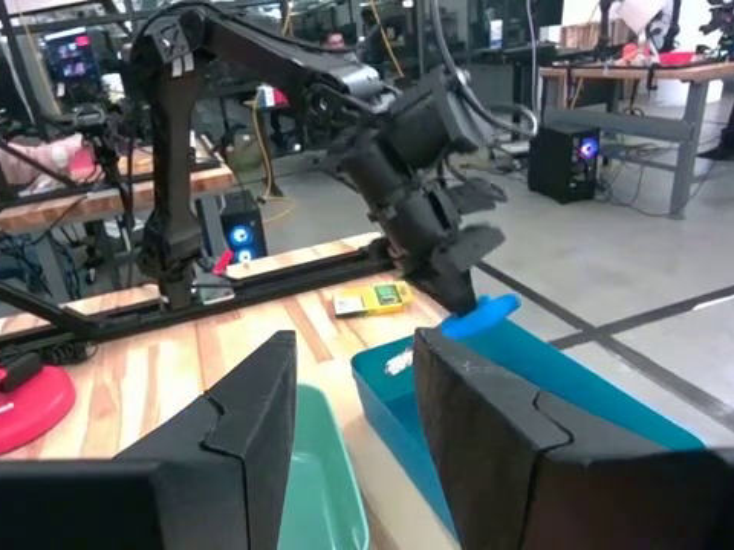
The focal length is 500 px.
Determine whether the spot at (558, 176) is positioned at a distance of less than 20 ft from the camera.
yes

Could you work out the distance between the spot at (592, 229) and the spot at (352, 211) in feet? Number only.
5.2

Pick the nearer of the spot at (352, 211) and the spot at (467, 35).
spot at (352, 211)

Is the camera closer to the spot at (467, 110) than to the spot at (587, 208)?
yes

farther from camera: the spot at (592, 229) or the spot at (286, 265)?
spot at (592, 229)

